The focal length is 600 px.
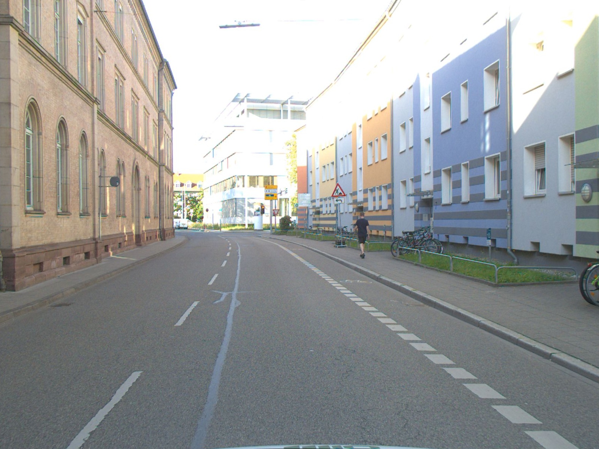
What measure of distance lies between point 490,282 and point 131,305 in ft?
26.0

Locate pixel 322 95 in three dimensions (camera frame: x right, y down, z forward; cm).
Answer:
(205, -1108, 5432)

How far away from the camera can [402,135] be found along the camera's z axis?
31342mm

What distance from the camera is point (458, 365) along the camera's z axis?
6882 mm

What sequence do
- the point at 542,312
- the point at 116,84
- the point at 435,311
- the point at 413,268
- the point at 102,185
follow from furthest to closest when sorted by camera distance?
1. the point at 116,84
2. the point at 102,185
3. the point at 413,268
4. the point at 435,311
5. the point at 542,312

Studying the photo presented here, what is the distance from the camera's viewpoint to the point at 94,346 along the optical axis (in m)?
7.99

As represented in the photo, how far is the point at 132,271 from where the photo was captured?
2073 centimetres

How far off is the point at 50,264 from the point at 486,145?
13806 millimetres

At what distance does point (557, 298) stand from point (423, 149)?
650 inches

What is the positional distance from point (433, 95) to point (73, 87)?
46.9ft

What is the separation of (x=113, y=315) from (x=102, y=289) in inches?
191

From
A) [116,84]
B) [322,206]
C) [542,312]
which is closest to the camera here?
[542,312]

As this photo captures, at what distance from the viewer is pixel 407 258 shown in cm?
2113

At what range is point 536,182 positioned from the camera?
53.9ft

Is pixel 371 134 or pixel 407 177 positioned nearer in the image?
pixel 407 177

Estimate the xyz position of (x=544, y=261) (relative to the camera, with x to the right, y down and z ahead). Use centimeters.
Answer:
(657, 95, 1621)

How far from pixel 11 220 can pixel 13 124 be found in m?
2.09

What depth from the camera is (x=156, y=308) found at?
11.7 m

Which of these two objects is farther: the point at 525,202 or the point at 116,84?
the point at 116,84

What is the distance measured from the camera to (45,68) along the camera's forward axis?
55.0 feet

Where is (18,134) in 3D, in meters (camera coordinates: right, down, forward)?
(-6.62, -2.02, 14.25)

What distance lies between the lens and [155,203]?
1846 inches

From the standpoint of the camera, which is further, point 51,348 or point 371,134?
point 371,134
